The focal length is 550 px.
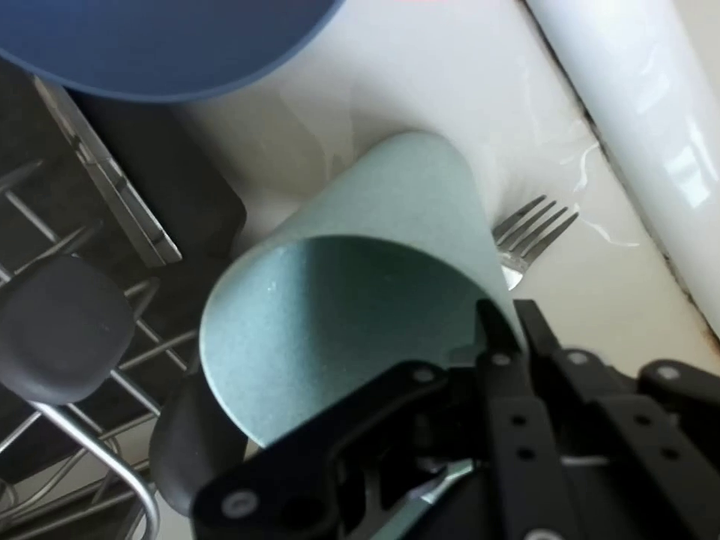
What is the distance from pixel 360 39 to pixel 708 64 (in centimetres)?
14.1

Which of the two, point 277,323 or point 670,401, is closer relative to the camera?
point 670,401

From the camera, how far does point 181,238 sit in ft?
0.876

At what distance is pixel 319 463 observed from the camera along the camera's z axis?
0.307 feet

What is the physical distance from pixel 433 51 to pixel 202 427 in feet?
0.563

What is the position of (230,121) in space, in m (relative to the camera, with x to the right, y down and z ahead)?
(-0.057, -0.066, 0.252)

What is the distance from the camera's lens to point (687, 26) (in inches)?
8.11

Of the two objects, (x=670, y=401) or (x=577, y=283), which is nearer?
(x=670, y=401)

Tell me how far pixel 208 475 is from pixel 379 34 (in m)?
0.181

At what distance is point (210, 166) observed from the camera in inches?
9.88

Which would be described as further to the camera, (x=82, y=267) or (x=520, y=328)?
(x=82, y=267)

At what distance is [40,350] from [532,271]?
8.36 inches

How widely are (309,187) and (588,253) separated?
0.142 meters

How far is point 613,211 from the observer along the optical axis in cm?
25.3

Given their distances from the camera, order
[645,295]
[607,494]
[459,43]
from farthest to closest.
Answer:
[645,295] > [459,43] > [607,494]

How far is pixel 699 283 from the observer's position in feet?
0.860

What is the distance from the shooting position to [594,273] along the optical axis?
0.896 ft

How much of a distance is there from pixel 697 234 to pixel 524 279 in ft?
0.273

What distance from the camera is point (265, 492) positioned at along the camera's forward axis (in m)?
0.088

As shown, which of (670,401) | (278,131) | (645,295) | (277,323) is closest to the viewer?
(670,401)

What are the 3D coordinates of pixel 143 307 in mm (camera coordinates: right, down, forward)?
(-103, 18, 275)

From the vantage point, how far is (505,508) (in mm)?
72

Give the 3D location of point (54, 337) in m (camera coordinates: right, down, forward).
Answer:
(-0.089, 0.020, 0.171)
